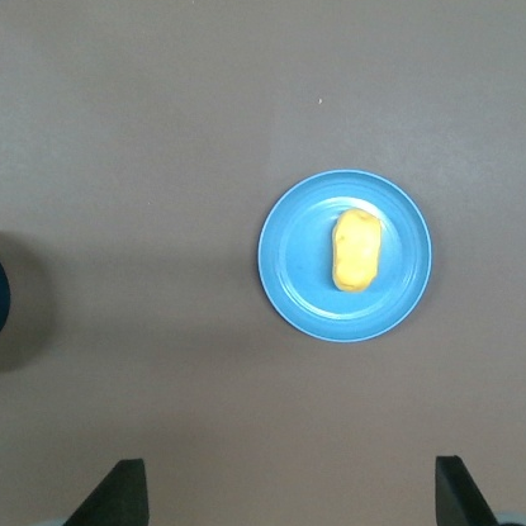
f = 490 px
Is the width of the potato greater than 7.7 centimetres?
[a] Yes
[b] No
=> [b] No
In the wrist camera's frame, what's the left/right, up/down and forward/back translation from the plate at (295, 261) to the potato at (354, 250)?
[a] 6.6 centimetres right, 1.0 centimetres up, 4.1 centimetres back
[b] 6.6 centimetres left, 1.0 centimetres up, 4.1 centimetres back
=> [a] 6.6 centimetres right, 1.0 centimetres up, 4.1 centimetres back
